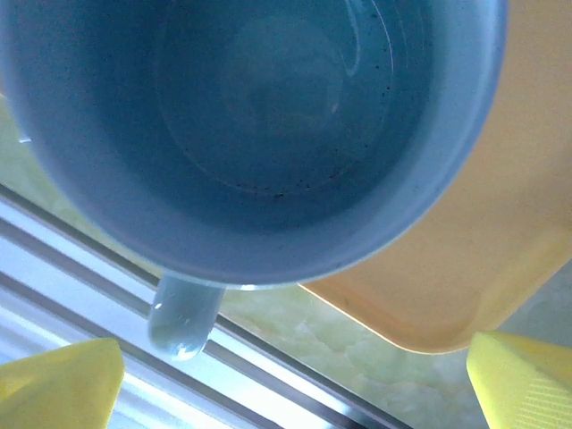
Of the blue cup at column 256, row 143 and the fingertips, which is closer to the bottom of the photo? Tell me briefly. The fingertips are closer to the bottom edge than the blue cup at column 256, row 143.
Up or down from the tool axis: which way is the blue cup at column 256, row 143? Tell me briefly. Move up.
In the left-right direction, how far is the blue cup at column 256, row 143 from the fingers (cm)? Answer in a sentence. The side-to-side move that centers the gripper on the blue cup at column 256, row 143 is 1.5 cm to the left.
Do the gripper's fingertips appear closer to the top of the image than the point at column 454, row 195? No.
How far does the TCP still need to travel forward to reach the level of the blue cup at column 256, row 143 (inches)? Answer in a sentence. The axial distance from the jaws to the blue cup at column 256, row 143 is 3.0 in.
